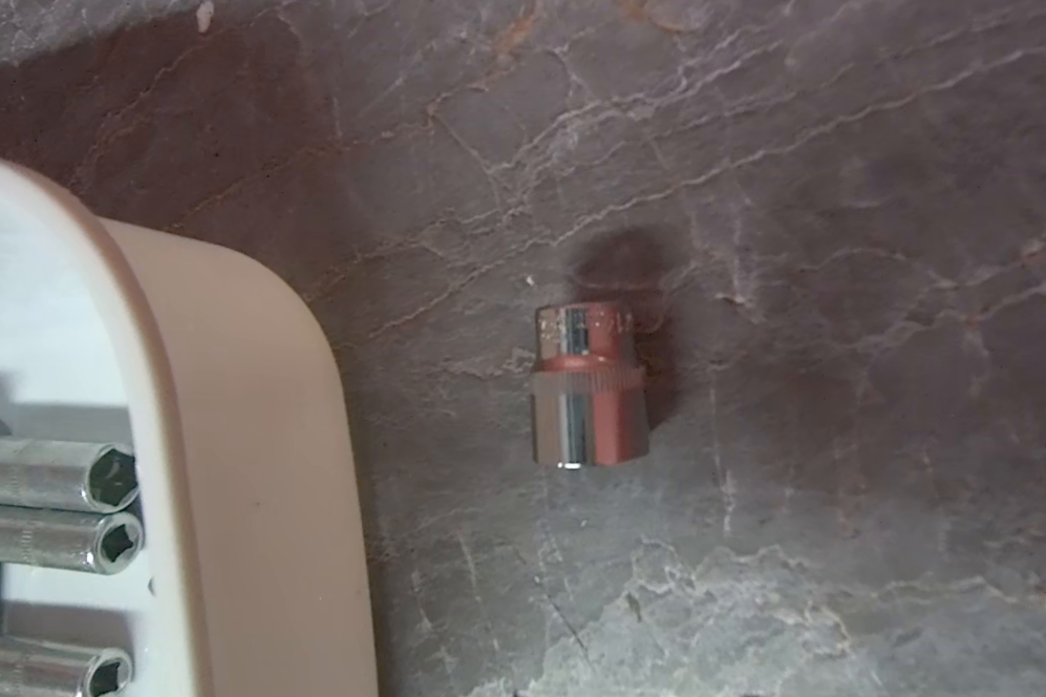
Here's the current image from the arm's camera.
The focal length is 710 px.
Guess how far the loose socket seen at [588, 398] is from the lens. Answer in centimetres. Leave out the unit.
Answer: 14
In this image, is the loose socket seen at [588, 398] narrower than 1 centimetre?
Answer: no
